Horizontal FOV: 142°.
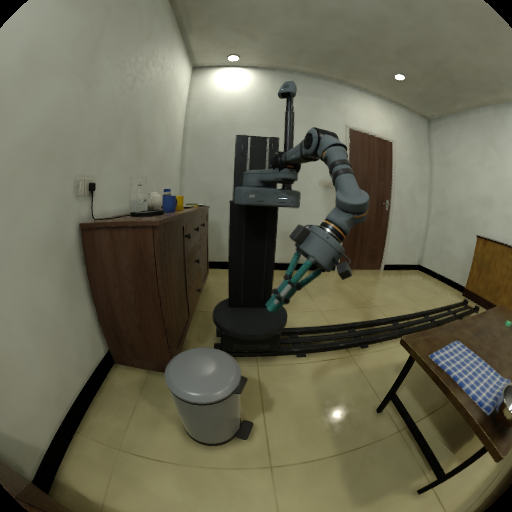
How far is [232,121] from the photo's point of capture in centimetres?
211.3

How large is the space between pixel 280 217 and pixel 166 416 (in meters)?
2.285

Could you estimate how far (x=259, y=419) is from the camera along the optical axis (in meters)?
0.707

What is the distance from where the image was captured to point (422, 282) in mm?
2319

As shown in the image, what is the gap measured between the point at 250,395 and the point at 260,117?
268.5cm

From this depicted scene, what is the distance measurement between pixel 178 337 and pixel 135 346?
0.247 metres

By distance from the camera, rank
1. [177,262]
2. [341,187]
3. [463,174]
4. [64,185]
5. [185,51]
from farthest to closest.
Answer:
[463,174], [185,51], [177,262], [64,185], [341,187]

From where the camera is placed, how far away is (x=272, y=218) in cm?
108.3

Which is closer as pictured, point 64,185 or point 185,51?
point 64,185

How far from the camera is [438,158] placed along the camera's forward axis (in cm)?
219.3

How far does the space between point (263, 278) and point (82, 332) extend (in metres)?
1.009

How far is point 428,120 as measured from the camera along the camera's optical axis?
2.161 meters

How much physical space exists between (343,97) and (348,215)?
9.392 feet

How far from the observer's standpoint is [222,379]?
0.531 metres

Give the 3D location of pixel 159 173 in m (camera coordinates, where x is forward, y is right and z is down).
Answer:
(1.607, -0.862, -0.737)

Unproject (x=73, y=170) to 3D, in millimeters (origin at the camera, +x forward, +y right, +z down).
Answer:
(583, -779, -365)

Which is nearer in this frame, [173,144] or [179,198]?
[179,198]

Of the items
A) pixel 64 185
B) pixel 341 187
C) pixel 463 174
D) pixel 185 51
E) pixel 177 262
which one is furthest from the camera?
pixel 463 174

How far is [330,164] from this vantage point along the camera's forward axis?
0.450m

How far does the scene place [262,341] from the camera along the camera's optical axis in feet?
3.443

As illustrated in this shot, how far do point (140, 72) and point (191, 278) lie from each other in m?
1.523

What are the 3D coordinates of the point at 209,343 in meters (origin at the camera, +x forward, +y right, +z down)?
(1.216, -0.297, 0.558)

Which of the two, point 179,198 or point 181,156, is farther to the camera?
point 181,156
